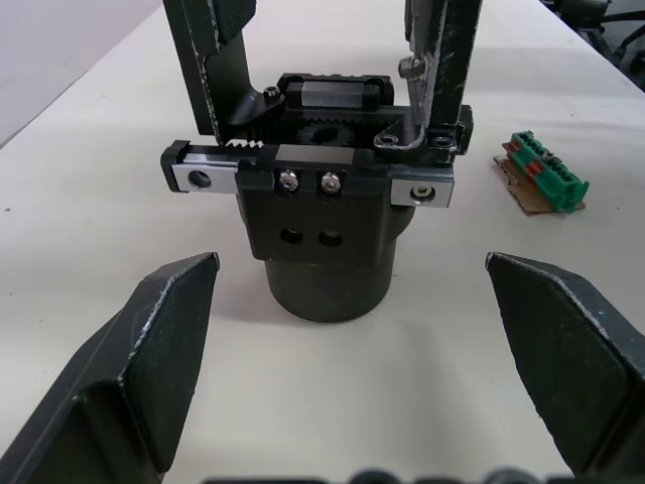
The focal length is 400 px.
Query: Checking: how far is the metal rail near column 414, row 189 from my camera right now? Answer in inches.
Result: 3.8 inches
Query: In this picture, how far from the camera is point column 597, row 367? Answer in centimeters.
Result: 6.3 centimeters
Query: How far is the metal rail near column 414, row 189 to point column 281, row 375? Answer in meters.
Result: 0.072 meters
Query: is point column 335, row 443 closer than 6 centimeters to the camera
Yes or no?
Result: no
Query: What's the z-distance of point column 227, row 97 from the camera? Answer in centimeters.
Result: 10.4 centimeters
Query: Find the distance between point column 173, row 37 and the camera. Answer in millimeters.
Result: 84 millimeters
